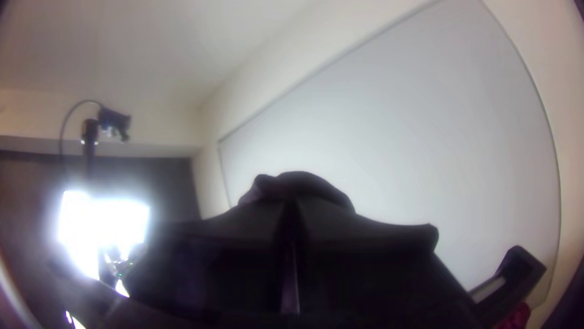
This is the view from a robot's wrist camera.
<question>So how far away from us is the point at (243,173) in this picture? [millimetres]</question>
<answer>That's 1327mm.</answer>
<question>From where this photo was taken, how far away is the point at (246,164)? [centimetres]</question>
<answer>It's about 130.1cm away.</answer>
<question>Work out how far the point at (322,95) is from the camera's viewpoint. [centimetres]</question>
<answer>The point at (322,95) sits about 96.5cm away.</answer>
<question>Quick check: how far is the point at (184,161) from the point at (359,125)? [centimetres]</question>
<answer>It's about 169.2cm.</answer>
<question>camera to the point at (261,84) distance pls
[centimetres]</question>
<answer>The depth is 122.5cm.</answer>
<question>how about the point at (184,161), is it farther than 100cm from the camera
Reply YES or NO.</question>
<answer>YES</answer>
